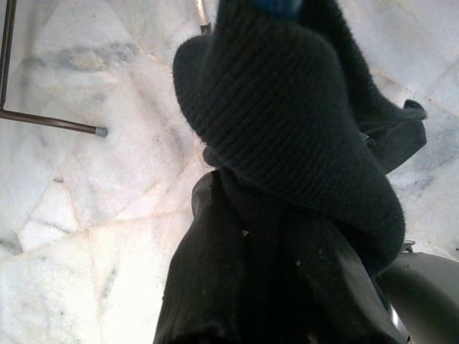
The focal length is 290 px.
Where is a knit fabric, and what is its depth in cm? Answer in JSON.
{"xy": [275, 93], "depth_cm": 5.5}
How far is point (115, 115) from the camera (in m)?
0.769
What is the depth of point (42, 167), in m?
0.813
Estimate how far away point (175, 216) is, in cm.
68.5
